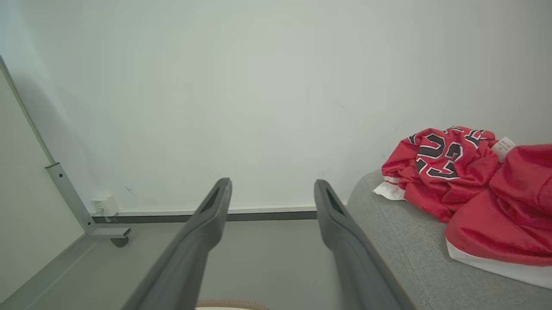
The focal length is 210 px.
Can the hand, opened 10 inches, get around the numbered jersey?
Yes
